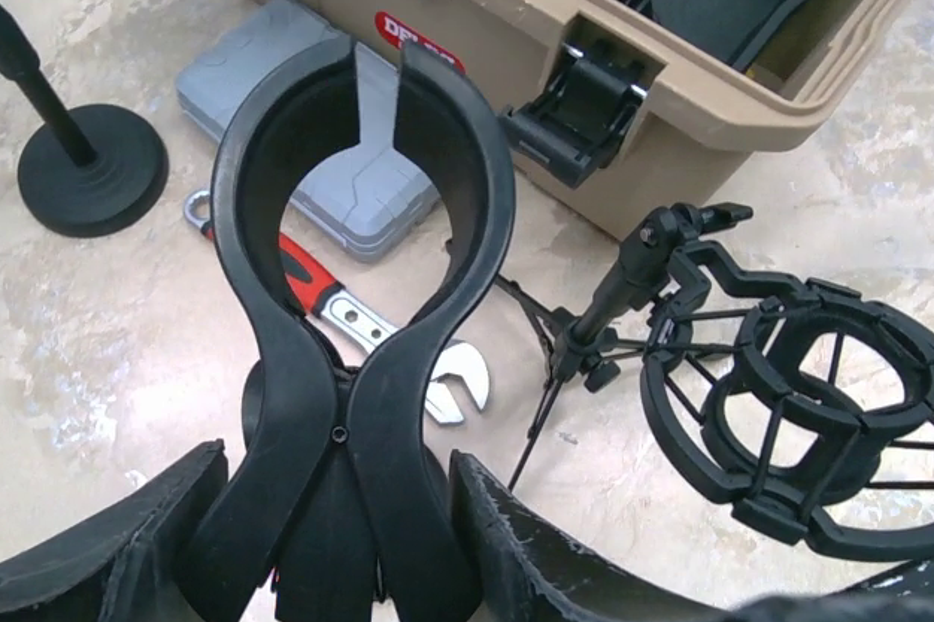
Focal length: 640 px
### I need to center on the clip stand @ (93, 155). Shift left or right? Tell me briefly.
Should be left.

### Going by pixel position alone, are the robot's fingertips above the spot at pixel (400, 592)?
Yes.

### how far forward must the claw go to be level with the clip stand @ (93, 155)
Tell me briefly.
33.6 centimetres forward.

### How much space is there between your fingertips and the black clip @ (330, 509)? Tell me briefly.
4.2 centimetres from the fingertips.

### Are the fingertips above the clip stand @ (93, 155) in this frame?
No.

